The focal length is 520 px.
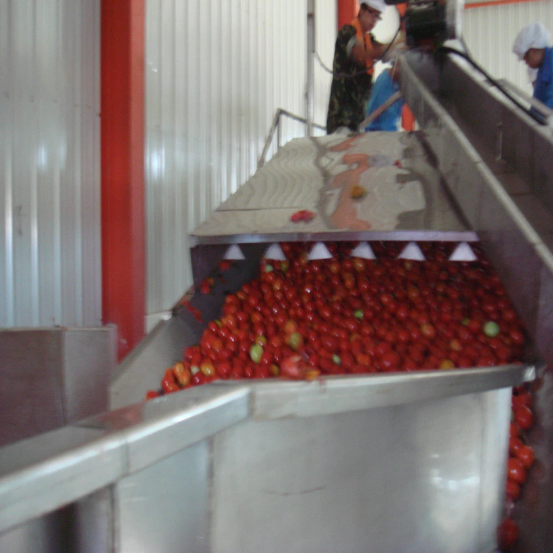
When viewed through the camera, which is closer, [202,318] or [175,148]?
[202,318]

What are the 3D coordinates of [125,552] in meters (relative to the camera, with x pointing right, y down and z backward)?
(-0.30, 0.55, -1.02)

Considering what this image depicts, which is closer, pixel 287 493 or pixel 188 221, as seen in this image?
pixel 287 493

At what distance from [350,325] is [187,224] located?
10.3 ft

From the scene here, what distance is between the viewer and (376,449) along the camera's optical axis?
1.53m

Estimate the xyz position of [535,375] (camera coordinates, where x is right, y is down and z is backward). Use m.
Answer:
(0.98, 0.37, -1.95)

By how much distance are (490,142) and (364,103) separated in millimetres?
2565

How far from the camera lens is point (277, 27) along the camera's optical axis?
7156mm

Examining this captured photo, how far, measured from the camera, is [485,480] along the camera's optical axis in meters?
1.78

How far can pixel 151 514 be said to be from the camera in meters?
1.07

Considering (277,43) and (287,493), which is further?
(277,43)

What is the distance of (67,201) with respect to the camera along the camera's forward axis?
395cm

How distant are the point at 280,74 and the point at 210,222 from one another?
5447 mm

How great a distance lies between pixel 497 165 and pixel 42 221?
3.03m

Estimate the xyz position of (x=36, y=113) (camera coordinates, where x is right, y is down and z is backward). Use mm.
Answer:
(-1701, -1157, -3650)

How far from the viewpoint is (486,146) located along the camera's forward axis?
2977 millimetres

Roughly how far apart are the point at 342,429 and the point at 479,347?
987 millimetres

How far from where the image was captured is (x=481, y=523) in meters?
1.81

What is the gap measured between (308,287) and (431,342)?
0.74 metres

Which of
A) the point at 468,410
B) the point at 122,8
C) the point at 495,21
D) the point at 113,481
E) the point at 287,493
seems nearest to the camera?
the point at 113,481

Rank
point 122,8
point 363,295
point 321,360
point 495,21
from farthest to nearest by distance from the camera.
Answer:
point 495,21 → point 122,8 → point 363,295 → point 321,360

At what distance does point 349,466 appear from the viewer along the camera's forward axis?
148cm

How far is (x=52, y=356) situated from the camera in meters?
2.42
